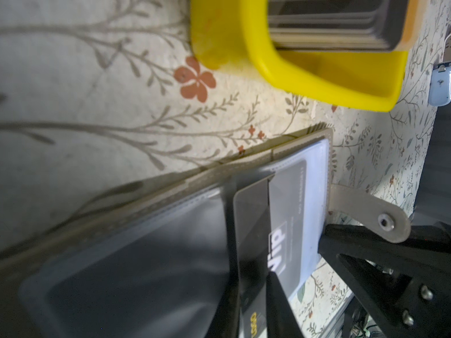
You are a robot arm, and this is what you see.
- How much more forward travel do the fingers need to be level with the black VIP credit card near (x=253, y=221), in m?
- I'd say 0.009 meters.
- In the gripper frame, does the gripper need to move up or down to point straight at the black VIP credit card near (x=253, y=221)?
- Move up.
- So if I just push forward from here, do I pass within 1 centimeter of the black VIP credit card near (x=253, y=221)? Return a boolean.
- False
